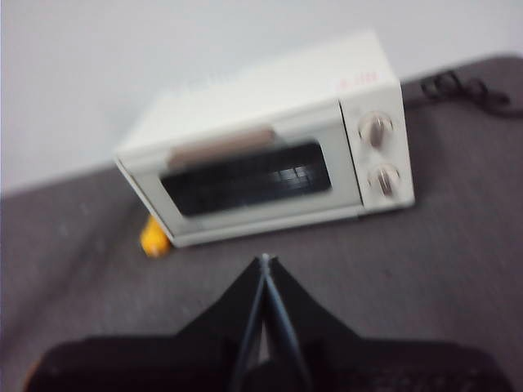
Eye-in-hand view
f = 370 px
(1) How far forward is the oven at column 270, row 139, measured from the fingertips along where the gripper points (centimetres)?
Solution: Counting only the direction the gripper points, the oven at column 270, row 139 is ahead of the jaw tips by 29.2 cm.
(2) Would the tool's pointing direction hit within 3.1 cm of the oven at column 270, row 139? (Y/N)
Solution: Y
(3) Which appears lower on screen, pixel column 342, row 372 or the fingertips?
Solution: Pixel column 342, row 372 is lower in the photo.
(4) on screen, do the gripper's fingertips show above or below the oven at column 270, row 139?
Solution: The gripper's fingertips appear below the oven at column 270, row 139 in the picture.
